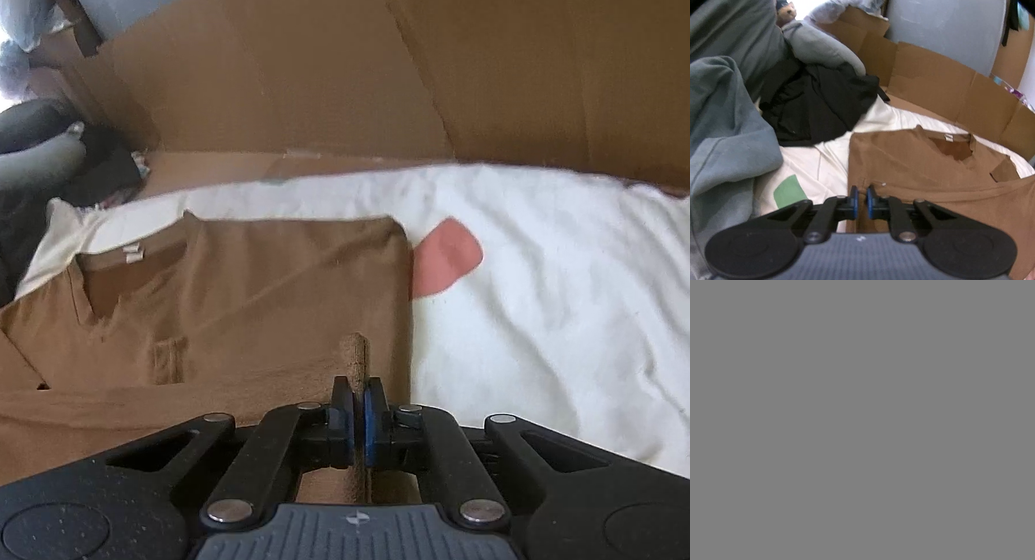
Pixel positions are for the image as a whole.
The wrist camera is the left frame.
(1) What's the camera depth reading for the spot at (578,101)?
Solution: 9.5 inches
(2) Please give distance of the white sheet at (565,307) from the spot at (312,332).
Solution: 6.0 inches
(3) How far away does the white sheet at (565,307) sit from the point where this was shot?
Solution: 8.6 inches
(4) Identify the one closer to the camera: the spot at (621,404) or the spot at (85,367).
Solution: The spot at (621,404)
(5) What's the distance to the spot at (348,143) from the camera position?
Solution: 16.3 inches
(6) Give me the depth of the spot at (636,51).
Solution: 7.2 inches
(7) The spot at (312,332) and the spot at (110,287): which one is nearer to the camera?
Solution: The spot at (312,332)
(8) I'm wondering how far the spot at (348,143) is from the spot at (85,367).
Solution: 13.0 inches
